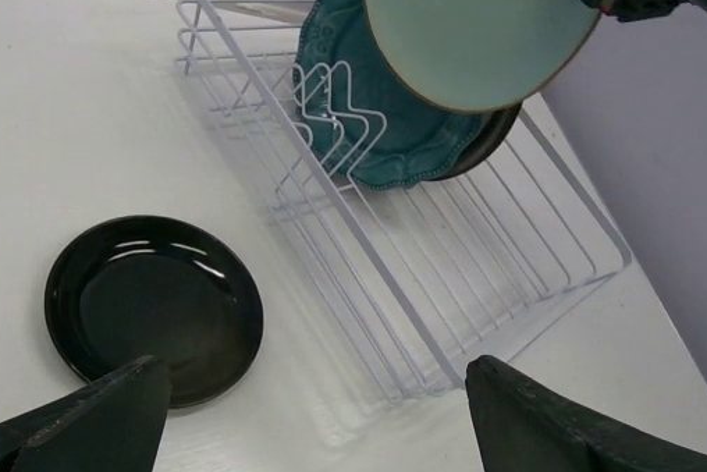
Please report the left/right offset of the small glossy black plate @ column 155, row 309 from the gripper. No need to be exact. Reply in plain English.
5 inches left to line up with the small glossy black plate @ column 155, row 309.
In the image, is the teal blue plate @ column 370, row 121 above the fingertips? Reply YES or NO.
YES.
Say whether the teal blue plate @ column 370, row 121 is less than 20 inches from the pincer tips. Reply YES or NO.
YES
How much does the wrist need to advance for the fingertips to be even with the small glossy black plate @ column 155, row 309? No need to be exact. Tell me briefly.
6 inches forward.
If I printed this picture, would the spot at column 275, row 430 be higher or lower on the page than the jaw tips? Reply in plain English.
In the picture, the spot at column 275, row 430 appears lower than the jaw tips.
